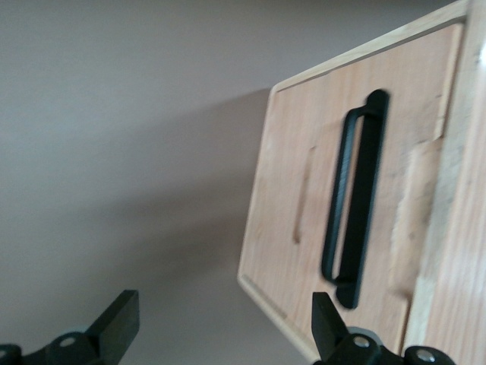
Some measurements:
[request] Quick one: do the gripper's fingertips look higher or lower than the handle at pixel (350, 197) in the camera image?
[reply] Lower.
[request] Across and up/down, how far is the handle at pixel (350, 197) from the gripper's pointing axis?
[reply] Right: 105 mm and up: 27 mm.
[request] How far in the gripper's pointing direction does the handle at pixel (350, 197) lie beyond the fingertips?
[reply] 98 mm.
